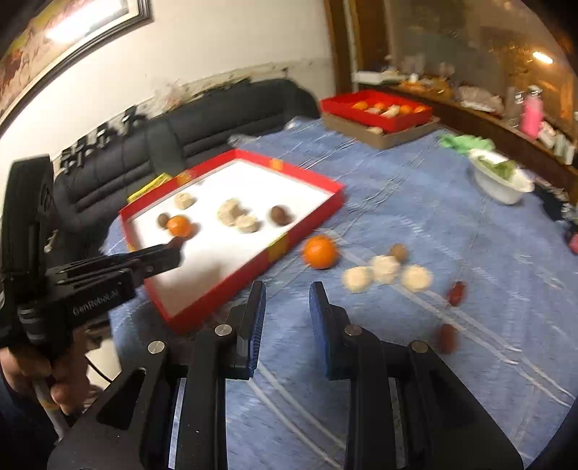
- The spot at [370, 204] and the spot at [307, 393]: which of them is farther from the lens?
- The spot at [370, 204] is further.
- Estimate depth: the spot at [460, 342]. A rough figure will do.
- 135 millimetres or so.
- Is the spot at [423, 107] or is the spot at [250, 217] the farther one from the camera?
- The spot at [423, 107] is further away.
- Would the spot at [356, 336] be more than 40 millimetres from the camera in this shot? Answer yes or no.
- yes
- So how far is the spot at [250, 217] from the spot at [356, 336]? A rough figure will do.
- Roughly 218 millimetres.
